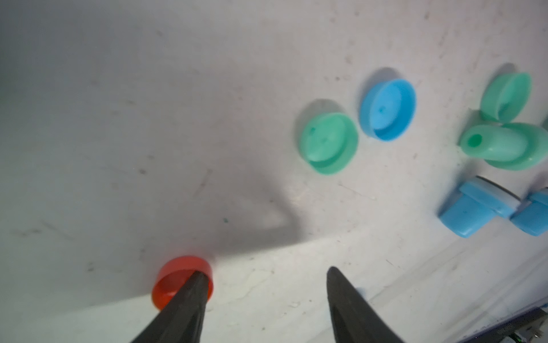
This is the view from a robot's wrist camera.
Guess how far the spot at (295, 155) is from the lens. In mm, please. 92
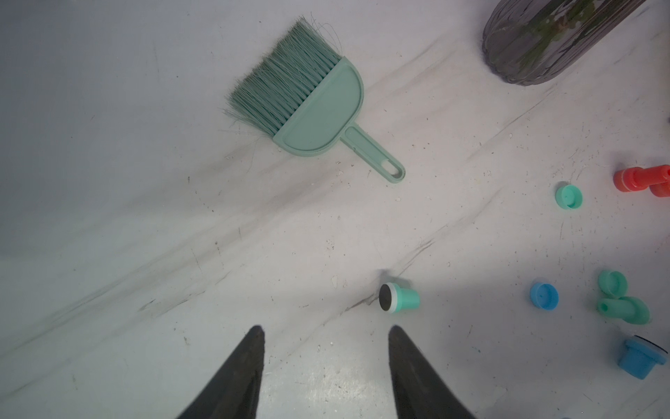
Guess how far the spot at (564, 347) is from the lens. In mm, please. 254
